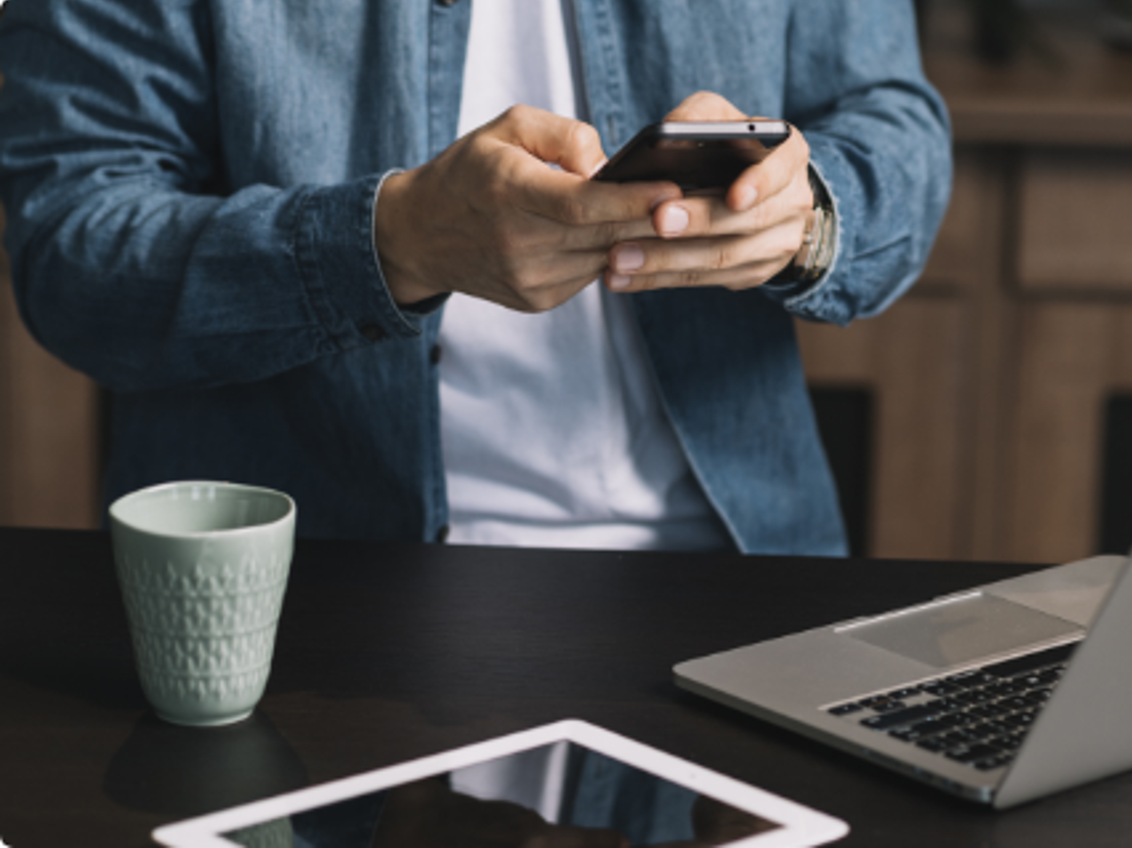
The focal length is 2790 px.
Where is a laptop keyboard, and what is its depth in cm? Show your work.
Position in the image: (965, 708)
Edge pixels: (833, 713), (1053, 689)
Size in pixels = sqrt((1053 - 833)^2 + (713 - 689)^2) = 221 px
Actual size ≈ 9.6 cm
Distance from the camera = focal length * actual size / size in pixels = 2790 * 9.6 / 221 = 121.2 cm
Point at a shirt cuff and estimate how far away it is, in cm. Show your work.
Position in the image: (349, 267)
Edge pixels: (325, 187), (370, 344)
Size in pixels = sqrt((370 - 325)^2 + (344 - 187)^2) = 163 px
Actual size ≈ 8.7 cm
Distance from the camera = focal length * actual size / size in pixels = 2790 * 8.7 / 163 = 148.9 cm
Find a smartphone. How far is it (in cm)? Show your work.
Position in the image: (694, 152)
Edge pixels: (596, 174), (787, 136)
Size in pixels = sqrt((787 - 596)^2 + (174 - 136)^2) = 195 px
Actual size ≈ 9.1 cm
Distance from the camera = focal length * actual size / size in pixels = 2790 * 9.1 / 195 = 130.2 cm
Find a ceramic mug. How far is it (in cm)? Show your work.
Position in the image: (203, 594)
Edge pixels: (203, 482), (203, 724)
Size in pixels = 724 - 482 = 242 px
Actual size ≈ 10.3 cm
Distance from the camera = focal length * actual size / size in pixels = 2790 * 10.3 / 242 = 118.7 cm
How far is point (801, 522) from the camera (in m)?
1.765
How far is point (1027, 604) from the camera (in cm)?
134.7
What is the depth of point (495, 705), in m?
1.229
